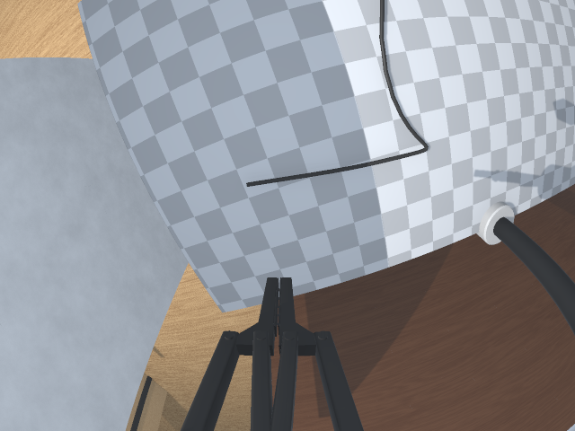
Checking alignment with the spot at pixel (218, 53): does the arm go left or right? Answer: Left.
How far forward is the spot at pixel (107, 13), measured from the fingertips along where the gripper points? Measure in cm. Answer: 23.1 cm.
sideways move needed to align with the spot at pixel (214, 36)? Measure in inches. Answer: Left by 3.7 in.
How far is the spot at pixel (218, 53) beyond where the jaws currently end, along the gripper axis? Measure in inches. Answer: 9.3 in.
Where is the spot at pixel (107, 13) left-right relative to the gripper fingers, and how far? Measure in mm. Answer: Left by 263 mm.
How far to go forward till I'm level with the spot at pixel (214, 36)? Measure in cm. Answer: 23.6 cm.
